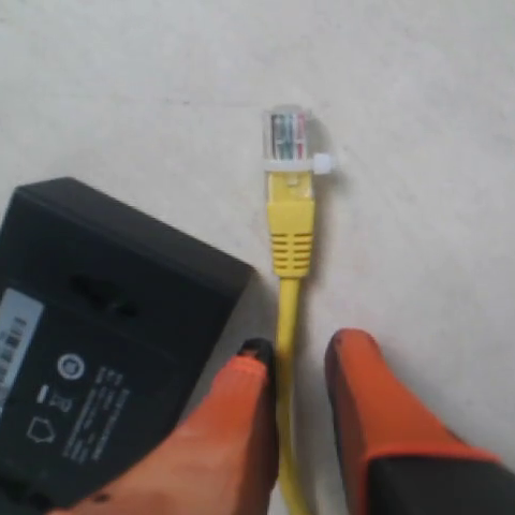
Scanning sideways across the image, starting from which edge, right or left, would the black network box seen at column 94, row 342 turn up sooner?
left

Which half of the frame is the worse place to drop a tool that must not touch the part of the black network box seen at column 94, row 342, left or right?
left

